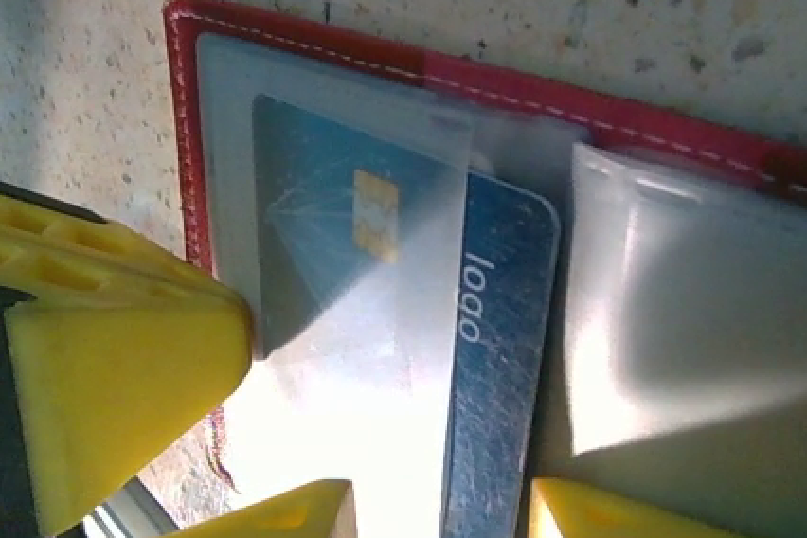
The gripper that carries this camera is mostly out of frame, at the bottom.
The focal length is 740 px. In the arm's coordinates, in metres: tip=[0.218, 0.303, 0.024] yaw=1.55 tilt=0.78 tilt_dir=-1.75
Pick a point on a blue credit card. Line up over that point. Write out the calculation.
Blue credit card: at (510, 241)
Going straight down, the gripper lands at: (485, 484)
Gap right in the image ≈ 0.002 m
Gap up in the image ≈ 0.035 m
Image right, in the arm's axes = (cos(yaw), sin(yaw)) = (cos(1.55), sin(1.55)) = (0.021, 1.000)
Image up, in the arm's axes = (-sin(yaw), cos(yaw)) = (-1.000, 0.021)
Move = gap right × image right + gap up × image up = 0.002 × (0.021, 1.000) + 0.035 × (-1.000, 0.021) = (-0.035, 0.003) m
Target = tip + move = (0.218, 0.303) + (-0.035, 0.003) = (0.183, 0.306) m
Distance to move = √((-0.035)² + 0.003²) = 0.035 m
Lined up before moving (within 0.02 m)? 0.035 ≥ 0.02, so no
